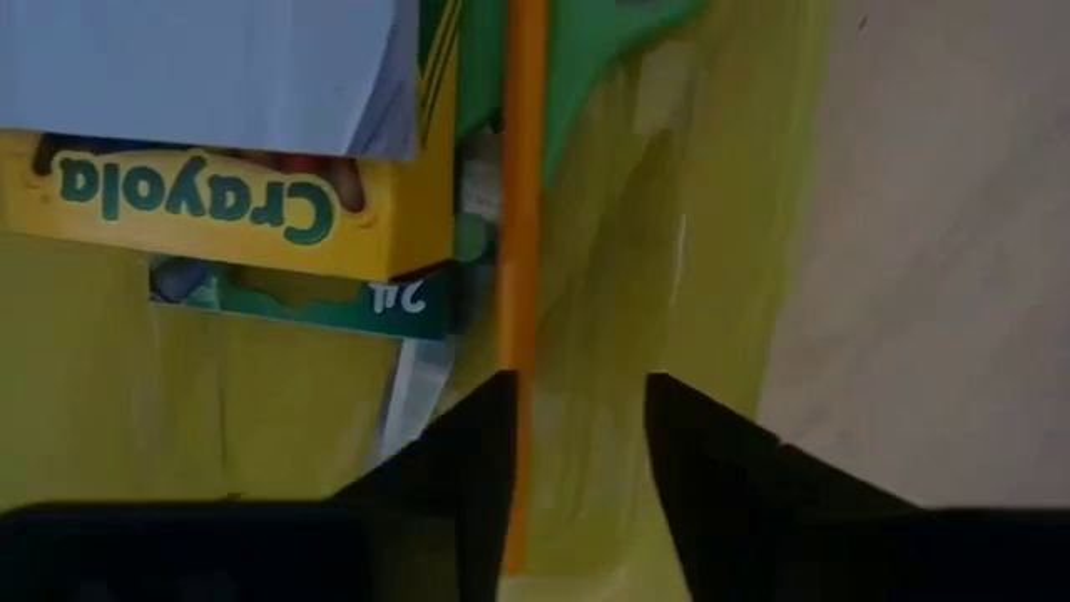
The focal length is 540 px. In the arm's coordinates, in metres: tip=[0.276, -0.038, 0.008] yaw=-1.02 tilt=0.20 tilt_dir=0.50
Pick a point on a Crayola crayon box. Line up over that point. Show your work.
Crayola crayon box: pixel (219, 199)
Where the gripper would land: (579, 371)
Offset right in the image: about -0.064 m
Offset up in the image: about 0.041 m
Image right, in the arm's axes = (cos(yaw), sin(yaw)) = (cos(-1.02), sin(-1.02)) = (0.523, -0.852)
Image up, in the arm's axes = (-sin(yaw), cos(yaw)) = (0.852, 0.523)
Move = offset right * image right + offset up * image up = -0.064 * (0.523, -0.852) + 0.041 * (0.852, 0.523) = (0.001, 0.076) m
Goal = tip + move = (0.276, -0.038) + (0.001, 0.076) = (0.277, 0.038) m
Distance to move = sqrt(0.001^2 + 0.076^2) = 0.076 m
Lined up before moving (within 0.02 m)? 0.076 >= 0.02, so no
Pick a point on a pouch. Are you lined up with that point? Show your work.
Pouch: pixel (585, 477)
Where the gripper would land: (579, 371)
Offset right in the image: about 0.002 m
Offset up in the image: about -0.028 m
Image right, in the arm's axes = (cos(yaw), sin(yaw)) = (cos(-1.02), sin(-1.02)) = (0.523, -0.852)
Image up, in the arm's axes = (-sin(yaw), cos(yaw)) = (0.852, 0.523)
Move = offset right * image right + offset up * image up = 0.002 * (0.523, -0.852) + (-0.028) * (0.852, 0.523) = (-0.023, -0.016) m
Goal = tip + move = (0.276, -0.038) + (-0.023, -0.016) = (0.253, -0.054) m
Distance to move = sqrt((-0.023)^2 + (-0.016)^2) = 0.028 m
Lined up (within 0.02 m)? 0.028 >= 0.02, so no
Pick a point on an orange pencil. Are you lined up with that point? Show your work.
Orange pencil: pixel (522, 251)
Where the gripper would land: (579, 371)
Offset right in the image: about -0.013 m
Offset up in the image: about 0.030 m
Image right, in the arm's axes = (cos(yaw), sin(yaw)) = (cos(-1.02), sin(-1.02)) = (0.523, -0.852)
Image up, in the arm's axes = (-sin(yaw), cos(yaw)) = (0.852, 0.523)
Move = offset right * image right + offset up * image up = -0.013 * (0.523, -0.852) + 0.030 * (0.852, 0.523) = (0.019, 0.027) m
Goal = tip + move = (0.276, -0.038) + (0.019, 0.027) = (0.295, -0.011) m
Distance to move = sqrt(0.019^2 + 0.027^2) = 0.033 m
Lined up (within 0.02 m)? 0.033 >= 0.02, so no
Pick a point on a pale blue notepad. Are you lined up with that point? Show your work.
Pale blue notepad: pixel (199, 67)
Where the gripper would land: (579, 371)
Offset right in the image: about -0.062 m
Offset up in the image: about 0.060 m
Image right, in the arm's axes = (cos(yaw), sin(yaw)) = (cos(-1.02), sin(-1.02)) = (0.523, -0.852)
Image up, in the arm's axes = (-sin(yaw), cos(yaw)) = (0.852, 0.523)
Move = offset right * image right + offset up * image up = -0.062 * (0.523, -0.852) + 0.060 * (0.852, 0.523) = (0.019, 0.084) m
Goal = tip + move = (0.276, -0.038) + (0.019, 0.084) = (0.295, 0.046) m
Distance to move = sqrt(0.019^2 + 0.084^2) = 0.086 m
Lined up (within 0.02 m)? 0.086 >= 0.02, so no
